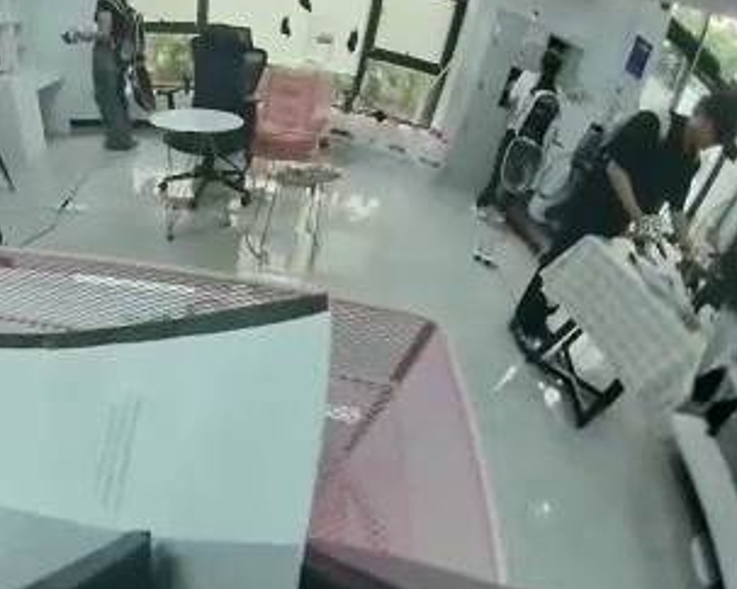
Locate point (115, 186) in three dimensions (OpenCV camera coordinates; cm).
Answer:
(-178.7, -90.3, 230.9)

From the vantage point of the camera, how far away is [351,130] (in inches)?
158.16

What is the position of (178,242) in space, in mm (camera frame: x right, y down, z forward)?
(-1079, -345, 1988)

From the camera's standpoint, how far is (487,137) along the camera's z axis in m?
4.012

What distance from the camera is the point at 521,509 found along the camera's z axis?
1478 mm

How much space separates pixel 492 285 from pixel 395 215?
933 millimetres

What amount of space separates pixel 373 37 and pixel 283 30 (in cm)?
93.6

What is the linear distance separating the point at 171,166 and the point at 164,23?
1.875 meters

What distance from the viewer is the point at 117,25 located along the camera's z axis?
2.331 metres

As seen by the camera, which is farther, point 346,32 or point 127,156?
point 346,32

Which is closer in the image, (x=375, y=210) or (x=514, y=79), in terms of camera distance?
(x=375, y=210)

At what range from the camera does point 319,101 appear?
302.8cm

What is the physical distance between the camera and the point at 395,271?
97.14 inches

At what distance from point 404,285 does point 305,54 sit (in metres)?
2.542

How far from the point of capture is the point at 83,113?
10.321 ft

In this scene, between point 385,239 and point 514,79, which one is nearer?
point 385,239

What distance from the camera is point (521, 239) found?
3.721m

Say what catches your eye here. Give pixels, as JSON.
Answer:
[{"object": "organizer", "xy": [417, 449]}, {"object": "notebook", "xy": [137, 449]}]
